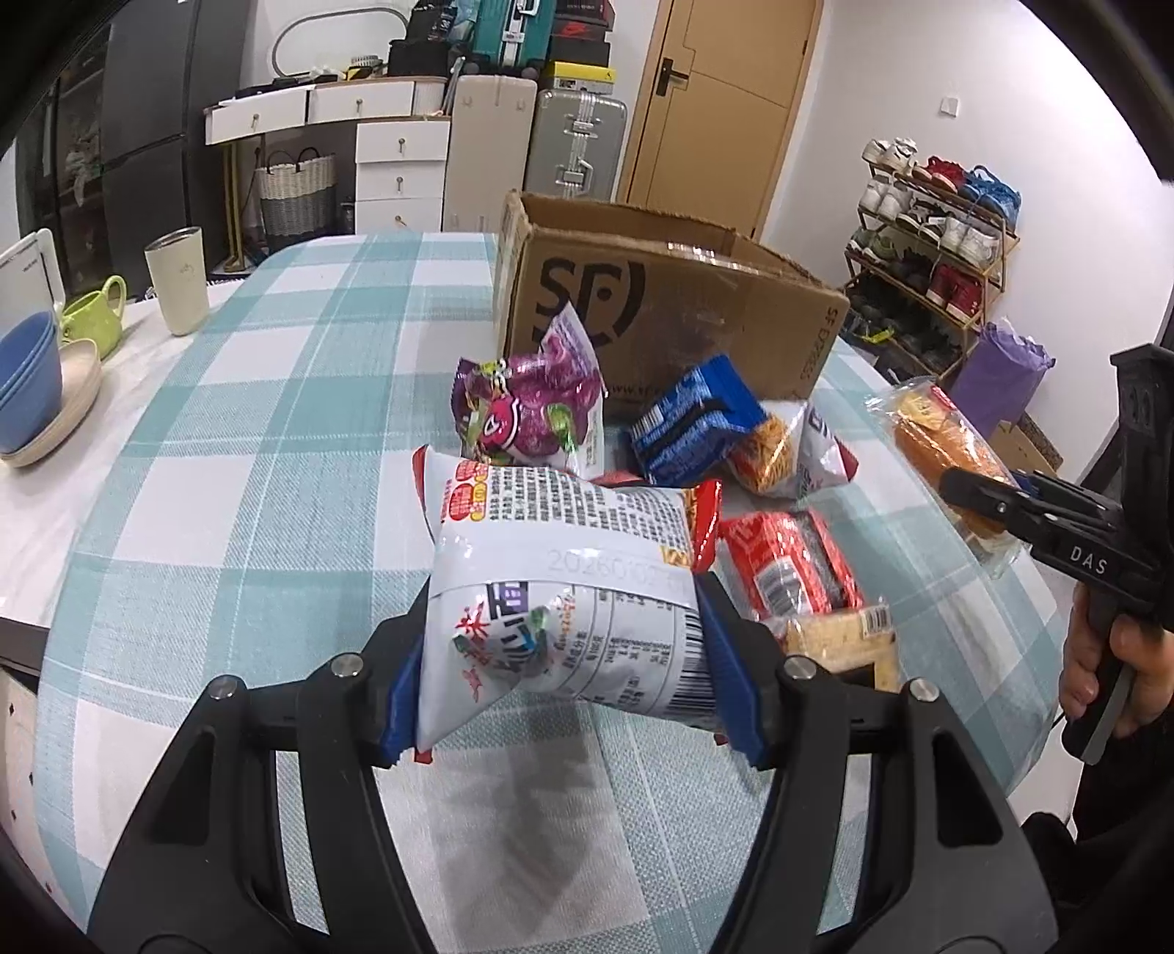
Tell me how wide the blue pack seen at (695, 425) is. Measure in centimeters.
4.6 cm
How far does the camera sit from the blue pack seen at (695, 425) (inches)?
8.7 in
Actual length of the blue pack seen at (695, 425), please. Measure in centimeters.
7.3 cm
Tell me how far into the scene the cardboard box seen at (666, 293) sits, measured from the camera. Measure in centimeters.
25.1 cm
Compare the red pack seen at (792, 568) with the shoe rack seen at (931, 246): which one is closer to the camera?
the red pack
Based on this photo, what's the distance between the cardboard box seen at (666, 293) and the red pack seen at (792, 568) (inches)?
6.6 in
